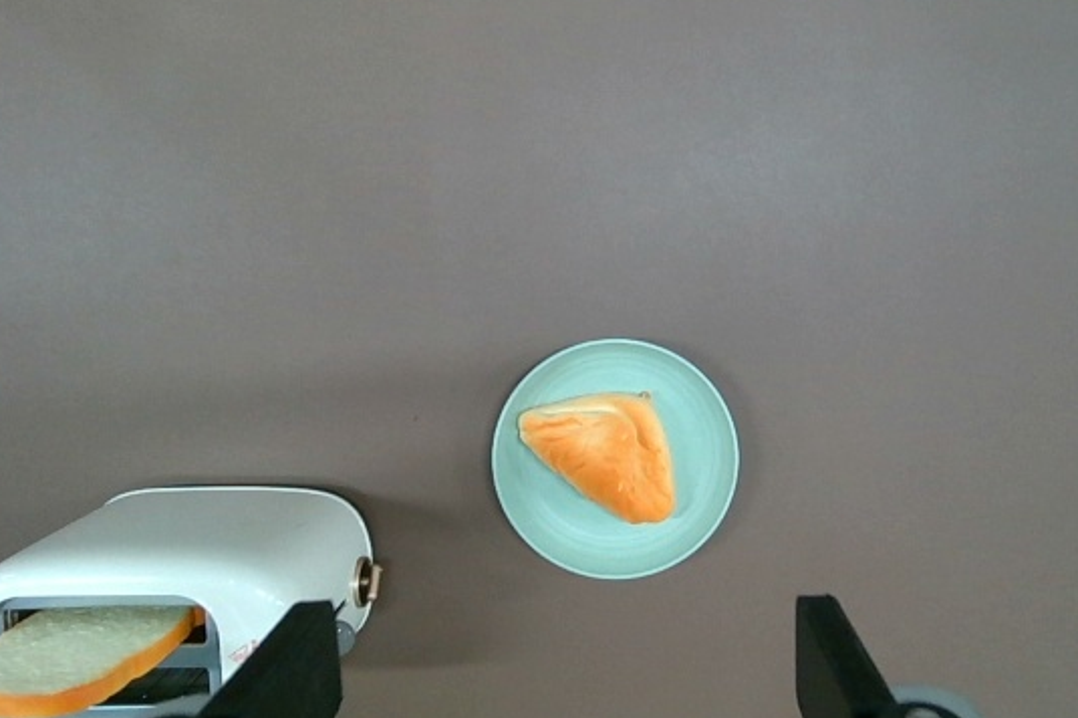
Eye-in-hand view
### What would you say the width of the plate is? A rough figure will do. Don't use digits.
twenty centimetres

### how far away is the plate from the camera in this shot
A rough figure will do. Don't use digits.
sixty-five centimetres

